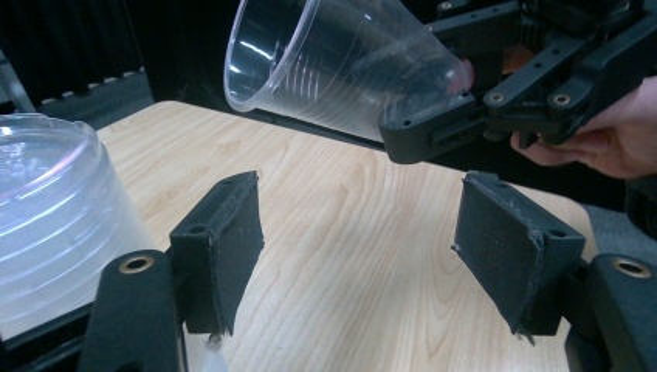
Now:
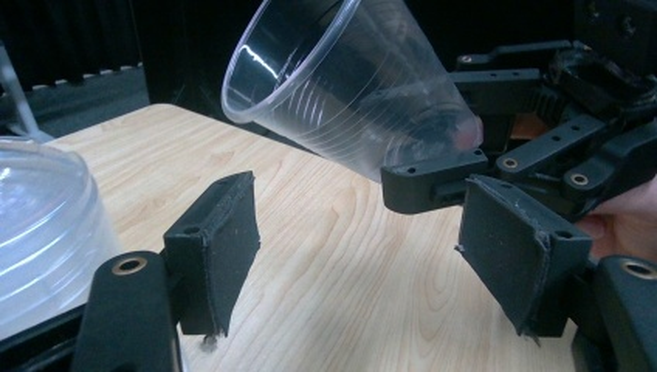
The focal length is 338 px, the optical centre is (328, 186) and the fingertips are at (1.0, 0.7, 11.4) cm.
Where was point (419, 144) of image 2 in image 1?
[413, 97]
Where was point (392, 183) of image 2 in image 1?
[392, 137]
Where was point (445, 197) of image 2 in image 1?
[442, 141]
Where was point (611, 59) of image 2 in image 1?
out of view
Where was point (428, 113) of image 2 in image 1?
[417, 67]
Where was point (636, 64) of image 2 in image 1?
out of view
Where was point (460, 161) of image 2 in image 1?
[450, 106]
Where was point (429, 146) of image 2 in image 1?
[423, 97]
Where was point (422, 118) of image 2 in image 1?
[412, 73]
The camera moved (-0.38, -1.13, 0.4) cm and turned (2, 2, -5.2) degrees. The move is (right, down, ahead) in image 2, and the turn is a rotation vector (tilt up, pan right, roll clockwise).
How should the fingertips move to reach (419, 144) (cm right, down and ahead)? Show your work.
In image 1: (413, 97)
Lens distortion: small
With the camera's turn undone = (413, 97) rotated by (-2, -2, 5.2) degrees = (407, 118)
Disparity in y = 118 - 144 = -26 px
Pixels from centre = 118 - 186 = -68 px
Depth = (focal length * move down - pixels from centre * move ahead) / disparity = (338 * (-1.13) - (-68) * 0.4) / (-26) = (-381.94 - (-27.2)) / (-26) = -354.74 / (-26) = 13.6 cm
Right of the camera = (x - centre x) * depth / focal length = (419 - 328) * 13.6 / 338 = 3.7 cm
Down from the camera = (y - centre y) * depth / focal length = (144 - 186) * 13.6 / 338 = -1.7 cm
From the fingertips = (right, down, depth) - fingertips = (3.7, -1.7, 13.6) - (1.0, 0.7, 11.4) = (2.7, -2.4, 2.2) cm
Would the fingertips close on that exact spot? no
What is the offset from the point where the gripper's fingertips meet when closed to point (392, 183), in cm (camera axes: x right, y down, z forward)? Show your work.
In image 1: (392, 137)
Lens distortion: small
With the camera's turn undone = (392, 137) rotated by (-2, -2, 5.2) degrees = (383, 155)
Disparity in y = 155 - 183 = -28 px
Pixels from centre = 155 - 186 = -31 px
Depth = (focal length * move down - pixels from centre * move ahead) / disparity = (338 * (-1.13) - (-31) * 0.4) / (-28) = (-381.94 - (-12.4)) / (-28) = -369.54 / (-28) = 13.2 cm
Right of the camera = (x - centre x) * depth / focal length = (392 - 328) * 13.2 / 338 = 2.5 cm
Down from the camera = (y - centre y) * depth / focal length = (183 - 186) * 13.2 / 338 = -0.1 cm
From the fingertips = (right, down, depth) - fingertips = (2.5, -0.1, 13.2) - (1.0, 0.7, 11.4) = (1.5, -0.8, 1.8) cm
Would the fingertips close on that exact spot? no
